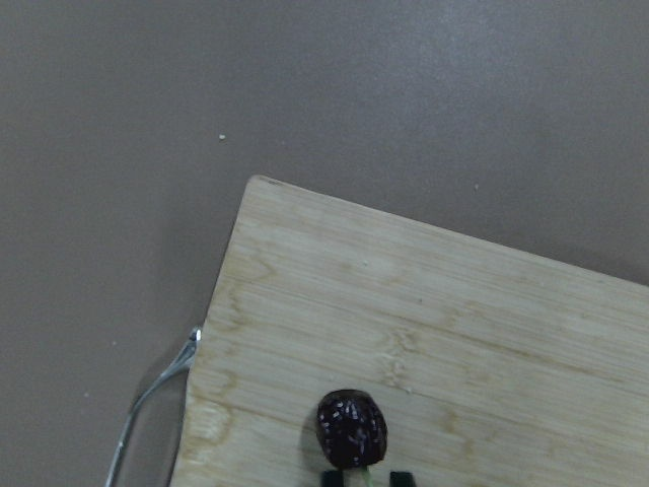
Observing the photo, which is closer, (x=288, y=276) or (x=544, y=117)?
(x=288, y=276)

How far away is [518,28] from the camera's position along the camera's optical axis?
0.698ft

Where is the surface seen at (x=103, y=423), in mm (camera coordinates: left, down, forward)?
(88, 72, 186)

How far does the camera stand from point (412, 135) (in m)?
0.20

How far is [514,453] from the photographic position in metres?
0.18

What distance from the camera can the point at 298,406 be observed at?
6.86 inches

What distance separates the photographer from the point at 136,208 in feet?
0.64

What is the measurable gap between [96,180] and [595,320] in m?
0.21

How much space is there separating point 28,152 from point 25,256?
0.04m

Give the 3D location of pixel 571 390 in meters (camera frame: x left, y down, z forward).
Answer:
(-0.094, 0.057, 0.179)

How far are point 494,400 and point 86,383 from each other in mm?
160

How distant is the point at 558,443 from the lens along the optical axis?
17.7cm

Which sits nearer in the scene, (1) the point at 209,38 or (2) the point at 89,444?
(2) the point at 89,444

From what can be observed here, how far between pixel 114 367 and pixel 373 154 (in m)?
0.14

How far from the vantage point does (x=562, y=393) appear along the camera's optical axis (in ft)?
0.59

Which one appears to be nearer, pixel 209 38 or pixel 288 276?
pixel 288 276

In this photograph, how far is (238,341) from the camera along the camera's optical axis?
176 millimetres

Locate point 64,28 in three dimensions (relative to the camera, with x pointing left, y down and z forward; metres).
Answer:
(0.113, -0.092, 0.202)

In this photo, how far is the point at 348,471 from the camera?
0.16 metres

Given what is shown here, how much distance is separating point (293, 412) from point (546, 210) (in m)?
0.14
